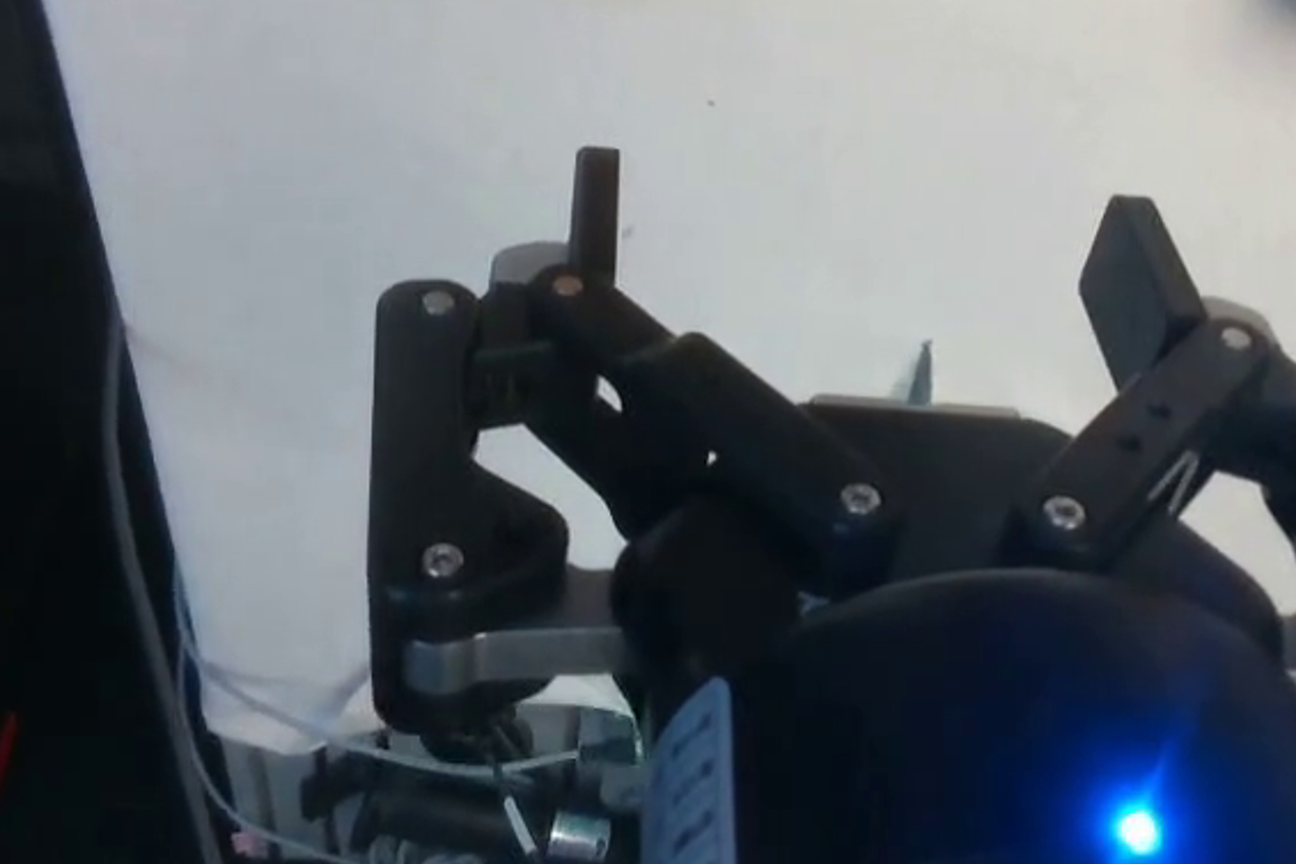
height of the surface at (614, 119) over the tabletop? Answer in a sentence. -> Its height is 0.0 inches.
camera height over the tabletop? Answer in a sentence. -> It's 20.0 inches up.
